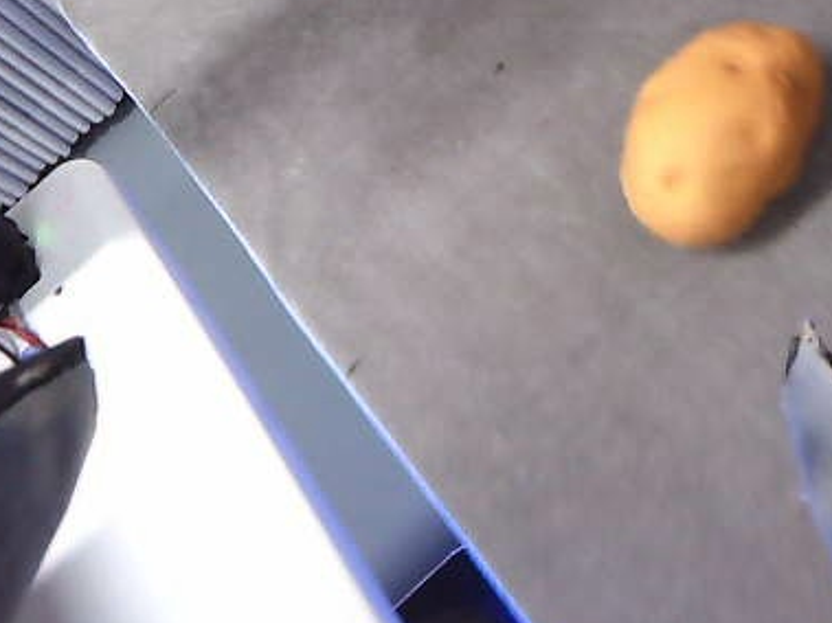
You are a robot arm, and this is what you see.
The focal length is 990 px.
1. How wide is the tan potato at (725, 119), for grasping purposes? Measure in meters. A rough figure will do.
0.07 meters
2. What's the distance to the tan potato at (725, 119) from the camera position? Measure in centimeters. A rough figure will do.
36 centimeters
